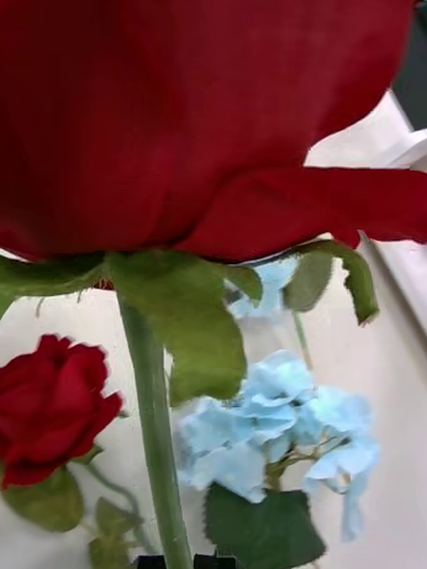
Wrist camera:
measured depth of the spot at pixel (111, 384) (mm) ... 360
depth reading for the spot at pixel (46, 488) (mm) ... 295
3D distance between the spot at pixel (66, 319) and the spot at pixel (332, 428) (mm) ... 212
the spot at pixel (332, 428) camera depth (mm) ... 345
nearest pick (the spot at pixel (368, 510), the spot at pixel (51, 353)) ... spot at pixel (51, 353)
